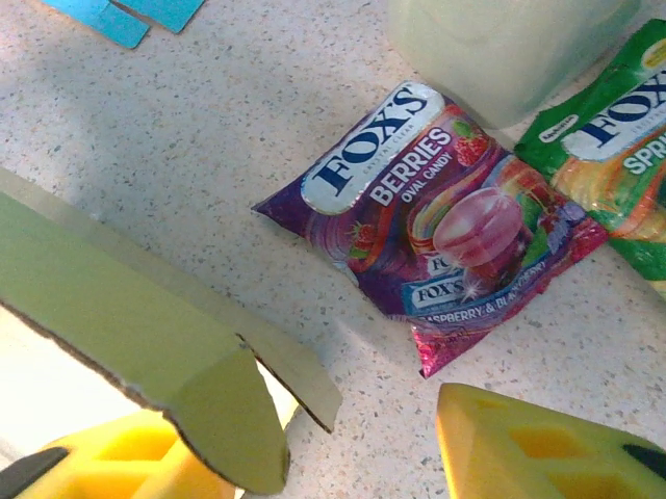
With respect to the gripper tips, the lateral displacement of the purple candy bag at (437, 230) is 5.0 centimeters right.
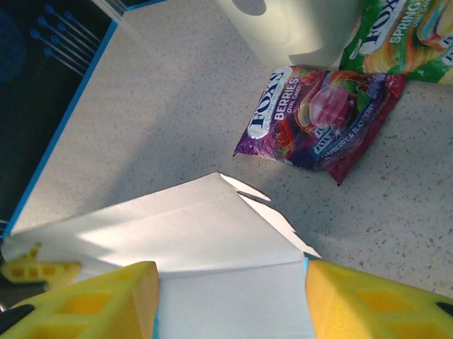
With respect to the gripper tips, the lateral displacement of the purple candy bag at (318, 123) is 9.1 centimeters right.
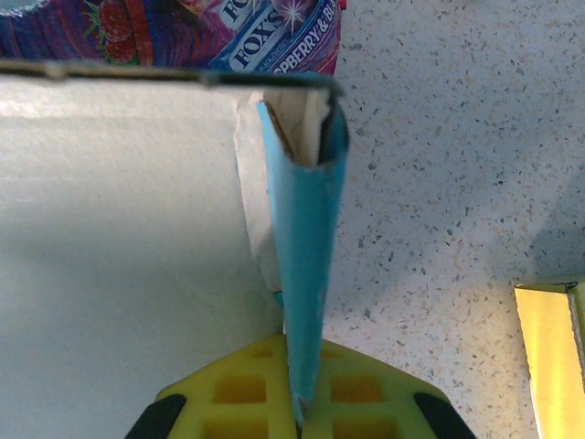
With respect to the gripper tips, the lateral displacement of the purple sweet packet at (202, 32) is 3.5 centimeters left.
